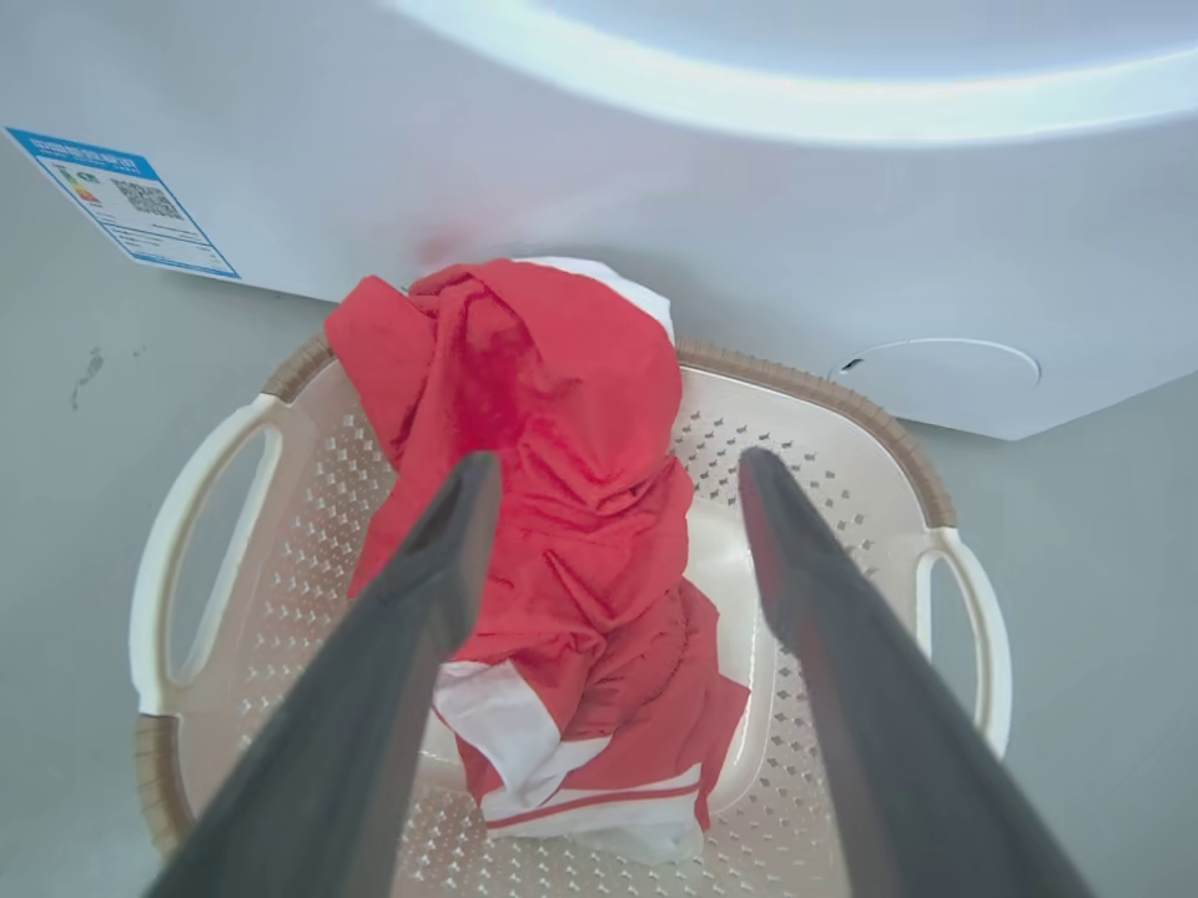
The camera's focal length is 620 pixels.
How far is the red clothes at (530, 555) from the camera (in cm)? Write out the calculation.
Physical size ≈ 26.9 cm
Edge pixels: (469, 264), (590, 838)
Size in the image = √((590 − 469)² + (838 − 264)²) = 587 px
Depth = focal length × physical size ÷ size in the image = 620 × 26.9 ÷ 587 = 28.4 cm
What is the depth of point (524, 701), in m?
0.259
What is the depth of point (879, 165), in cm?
22.4
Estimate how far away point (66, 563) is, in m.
0.340
